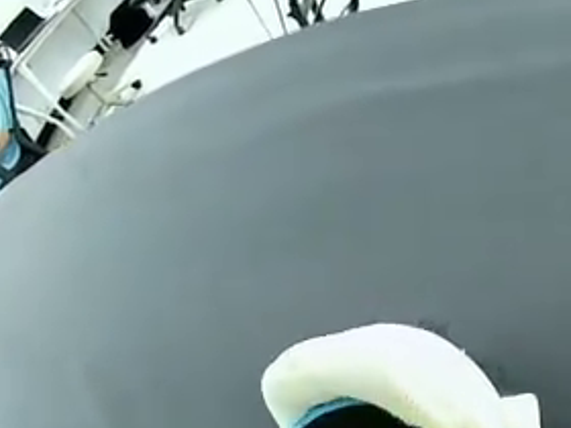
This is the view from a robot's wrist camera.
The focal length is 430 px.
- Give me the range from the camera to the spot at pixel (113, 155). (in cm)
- 47.9 centimetres
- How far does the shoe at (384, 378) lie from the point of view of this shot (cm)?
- 9.6 centimetres
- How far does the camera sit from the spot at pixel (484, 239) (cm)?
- 20.7 centimetres
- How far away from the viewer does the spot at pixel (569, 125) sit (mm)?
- 218 millimetres
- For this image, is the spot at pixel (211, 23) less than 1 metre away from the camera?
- Nope
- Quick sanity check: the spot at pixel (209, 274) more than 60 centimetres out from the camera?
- Nope
